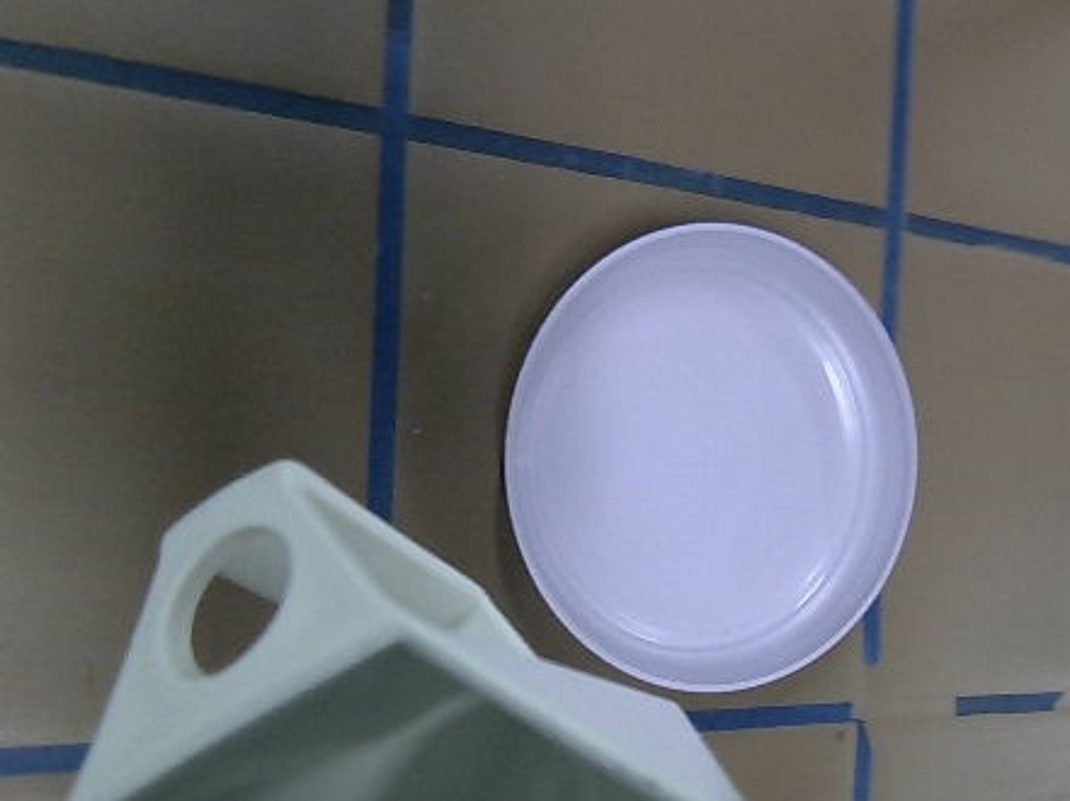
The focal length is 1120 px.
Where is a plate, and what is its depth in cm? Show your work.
Location: (712, 445)
Edge pixels: (712, 224), (712, 690)
Span in pixels = 690 - 224 = 466 px
Actual span ~ 19.7 cm
Distance from the camera = focal length * actual span / span in pixels = 1120 * 19.7 / 466 = 47.3 cm
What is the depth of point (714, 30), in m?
0.488
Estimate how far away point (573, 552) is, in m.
0.464
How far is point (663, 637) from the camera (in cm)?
48.5
